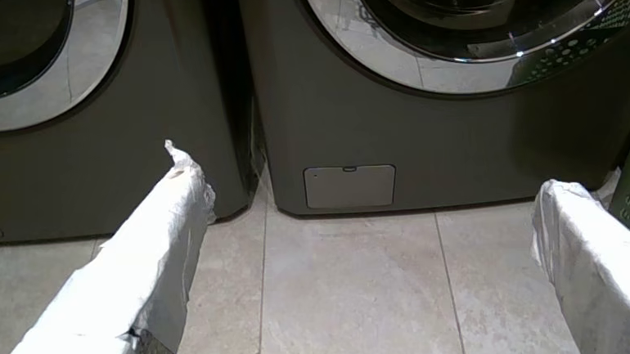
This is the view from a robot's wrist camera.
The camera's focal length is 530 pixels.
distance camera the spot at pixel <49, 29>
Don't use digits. Seven hundred twenty-one millimetres
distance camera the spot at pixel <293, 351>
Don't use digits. Eight hundred fifty-two millimetres
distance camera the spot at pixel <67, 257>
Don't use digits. One thousand nine millimetres
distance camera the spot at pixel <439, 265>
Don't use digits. Nine hundred forty-eight millimetres
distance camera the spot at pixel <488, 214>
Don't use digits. One thousand twenty millimetres
